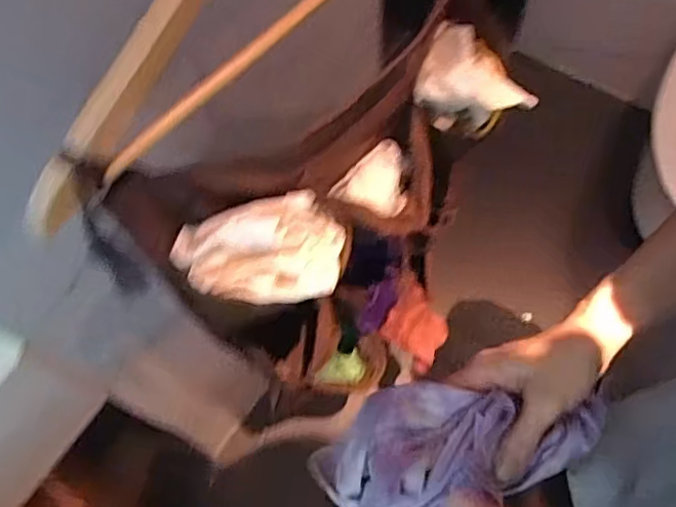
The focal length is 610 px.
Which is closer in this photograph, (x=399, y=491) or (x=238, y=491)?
(x=399, y=491)

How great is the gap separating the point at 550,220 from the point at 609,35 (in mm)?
507

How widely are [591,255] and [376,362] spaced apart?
2.996ft

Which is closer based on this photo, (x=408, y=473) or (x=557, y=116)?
(x=408, y=473)

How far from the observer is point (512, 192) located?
1.63 metres

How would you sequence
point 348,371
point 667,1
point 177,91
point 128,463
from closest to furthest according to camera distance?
point 177,91
point 348,371
point 128,463
point 667,1

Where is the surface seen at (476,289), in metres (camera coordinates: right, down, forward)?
(0.365, 0.094, 1.573)

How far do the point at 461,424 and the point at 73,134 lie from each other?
0.964 ft

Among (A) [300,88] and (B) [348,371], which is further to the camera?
(B) [348,371]

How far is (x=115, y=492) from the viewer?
1201 millimetres

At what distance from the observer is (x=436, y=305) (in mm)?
1538

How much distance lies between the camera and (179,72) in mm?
546

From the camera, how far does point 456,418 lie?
41.7cm

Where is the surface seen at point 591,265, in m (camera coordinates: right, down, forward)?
(0.680, 0.032, 1.580)

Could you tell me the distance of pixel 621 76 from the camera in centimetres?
160.7

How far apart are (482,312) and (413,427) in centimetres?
100.9

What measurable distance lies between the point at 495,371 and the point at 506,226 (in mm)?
1258

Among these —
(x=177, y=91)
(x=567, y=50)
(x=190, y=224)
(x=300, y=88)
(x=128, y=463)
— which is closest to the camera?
(x=190, y=224)

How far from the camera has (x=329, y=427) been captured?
54.12 inches

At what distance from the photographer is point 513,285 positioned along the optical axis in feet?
5.16

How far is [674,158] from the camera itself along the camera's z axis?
1341 mm

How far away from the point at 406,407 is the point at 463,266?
119.4cm

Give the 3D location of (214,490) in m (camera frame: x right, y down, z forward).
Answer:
(-0.241, 0.472, 1.290)
